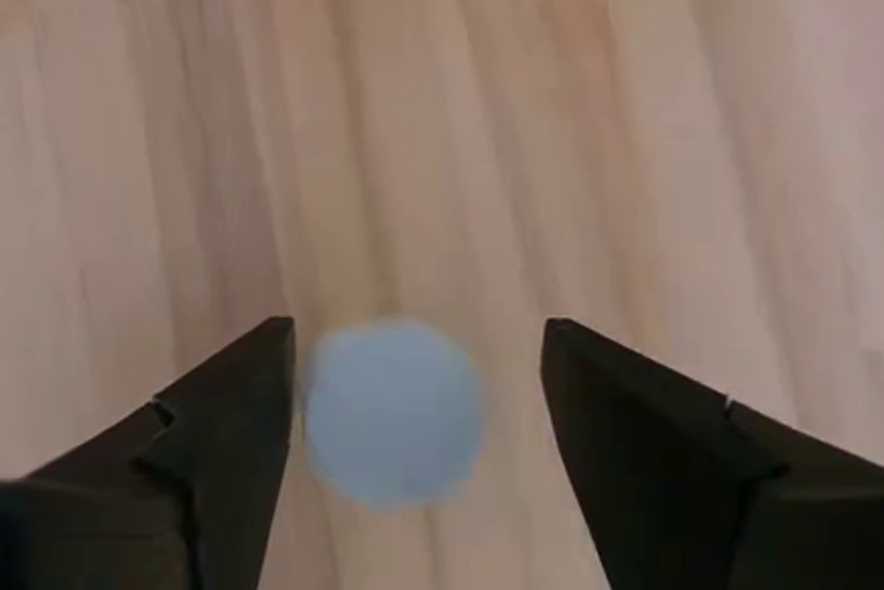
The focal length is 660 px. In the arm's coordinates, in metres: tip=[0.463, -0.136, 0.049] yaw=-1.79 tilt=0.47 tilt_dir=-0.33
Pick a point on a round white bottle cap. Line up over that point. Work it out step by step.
Round white bottle cap: at (395, 409)
Spot straight below the gripper: (428, 340)
Offset right in the picture: about -0.007 m
Offset up in the picture: about -0.009 m
Picture right, in the arm's axes = (cos(yaw), sin(yaw)) = (cos(-1.79), sin(-1.79)) = (-0.217, -0.976)
Picture up, in the arm's axes = (-sin(yaw), cos(yaw)) = (0.976, -0.217)
Move = offset right * picture right + offset up * picture up = -0.007 * (-0.217, -0.976) + (-0.009) * (0.976, -0.217) = (-0.007, 0.009) m
Goal = tip + move = (0.463, -0.136) + (-0.007, 0.009) = (0.456, -0.127) m
Length of the move = sqrt((-0.007)^2 + 0.009^2) = 0.011 m
Lined up before the move (within 0.02 m)? 0.011 < 0.02, so yes
